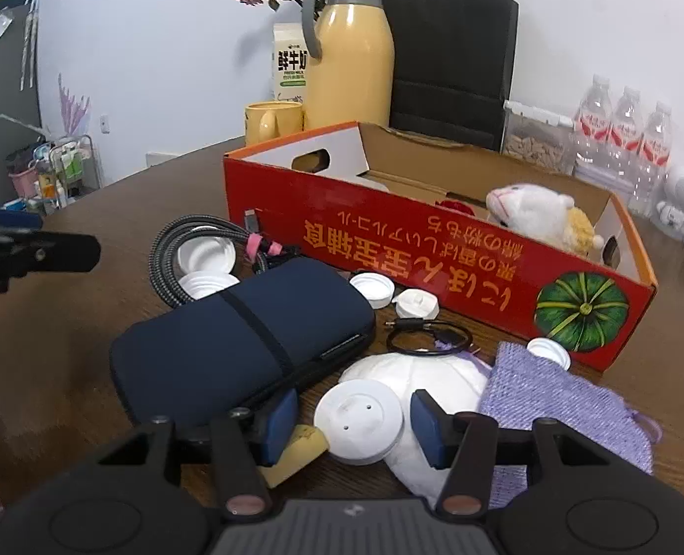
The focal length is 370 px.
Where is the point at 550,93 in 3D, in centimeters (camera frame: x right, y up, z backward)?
(37.8, 35.4, -54.3)

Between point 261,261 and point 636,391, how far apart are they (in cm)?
27.3

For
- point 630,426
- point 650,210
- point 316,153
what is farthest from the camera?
point 650,210

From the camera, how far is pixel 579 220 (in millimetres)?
275

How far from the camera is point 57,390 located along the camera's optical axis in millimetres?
166

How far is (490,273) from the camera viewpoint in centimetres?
21.1

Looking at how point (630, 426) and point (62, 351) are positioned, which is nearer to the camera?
point (630, 426)

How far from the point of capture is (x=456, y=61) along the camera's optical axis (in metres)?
0.516

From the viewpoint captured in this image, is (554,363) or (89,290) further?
(89,290)

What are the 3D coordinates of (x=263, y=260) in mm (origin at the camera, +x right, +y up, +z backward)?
(-53, 12, -246)

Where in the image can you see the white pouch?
[433, 388]

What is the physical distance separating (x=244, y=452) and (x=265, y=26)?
0.994 meters

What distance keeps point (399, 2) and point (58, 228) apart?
2.089 feet

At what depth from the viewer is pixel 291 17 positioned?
72.7 cm

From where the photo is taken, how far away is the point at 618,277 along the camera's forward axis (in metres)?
0.163

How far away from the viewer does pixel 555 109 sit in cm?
55.2

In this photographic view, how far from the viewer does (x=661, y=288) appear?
295mm

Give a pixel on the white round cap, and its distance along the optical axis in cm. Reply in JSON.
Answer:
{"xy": [358, 421], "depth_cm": 13.0}

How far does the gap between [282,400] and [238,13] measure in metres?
1.054
